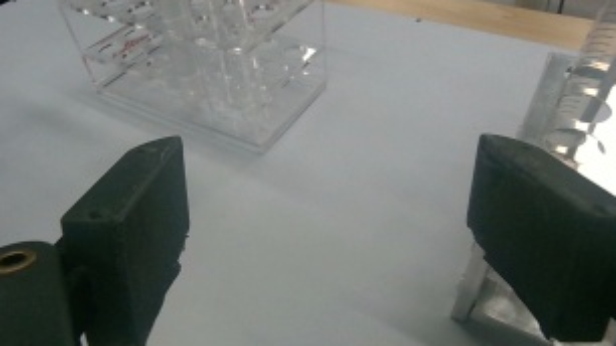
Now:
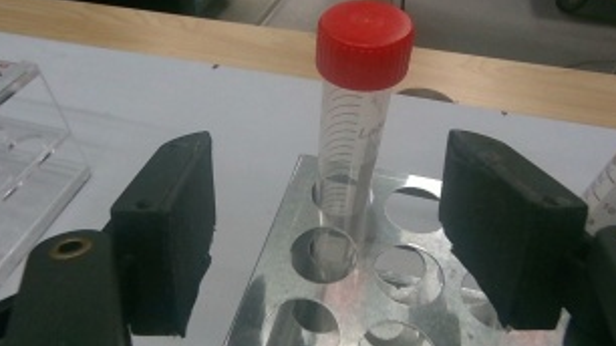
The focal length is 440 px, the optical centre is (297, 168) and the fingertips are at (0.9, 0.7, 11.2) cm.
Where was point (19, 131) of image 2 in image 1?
[286, 43]
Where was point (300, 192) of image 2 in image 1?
[555, 79]
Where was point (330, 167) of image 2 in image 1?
[584, 56]
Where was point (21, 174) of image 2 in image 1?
[294, 69]
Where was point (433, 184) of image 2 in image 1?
out of view
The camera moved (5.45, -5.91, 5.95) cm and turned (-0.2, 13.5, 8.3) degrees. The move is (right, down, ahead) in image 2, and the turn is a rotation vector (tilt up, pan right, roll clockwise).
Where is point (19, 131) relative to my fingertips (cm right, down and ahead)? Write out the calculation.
In image 1: (286, 43)
Lens distortion: small
Without the rotation = (286, 43) rotated by (0.2, -13.5, -8.3) degrees = (161, 47)
Shift in x = 161 − 19 = 142 px
Pixels from centre = 161 − 297 = -136 px
Depth = (focal length × move right − pixels from centre × move ahead) ÷ shift = (440 × 5.45 − (-136) × 5.95) ÷ 142 = (2398 − (-809.2)) ÷ 142 = 3207.2 ÷ 142 = 22.6 cm
Right of the camera ≈ -14.5 cm
Down from the camera ≈ -1.9 cm
Offset = (right, down, depth) − fingertips = (-14.5, -1.9, 22.6) − (0.9, 0.7, 11.2) = (-15.4, -2.6, 11.4) cm
Would the fingertips close on that exact spot? no
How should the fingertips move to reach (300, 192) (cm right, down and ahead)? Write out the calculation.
In image 1: (555, 79)
Lens distortion: small
Without the rotation = (555, 79) rotated by (0.2, -13.5, -8.3) degrees = (417, 60)
Shift in y = 60 − 192 = -132 px
Pixels from centre = 60 − 168 = -108 px
Depth = (focal length × move down − pixels from centre × move ahead) ÷ shift = (440 × (-5.91) − (-108) × 5.95) ÷ (-132) = (-2600.4 − (-642.6)) ÷ (-132) = -1957.8 ÷ (-132) = 14.8 cm
Right of the camera = (x − centre x) × depth ÷ focal length = (300 − 297) × 14.8 ÷ 440 = 0.1 cm
Down from the camera = (y − centre y) × depth ÷ focal length = (192 − 168) × 14.8 ÷ 440 = 0.8 cm
Offset = (right, down, depth) − fingertips = (0.1, 0.8, 14.8) − (0.9, 0.7, 11.2) = (-0.8, 0.1, 3.6) cm
Would the fingertips close on that exact spot? no
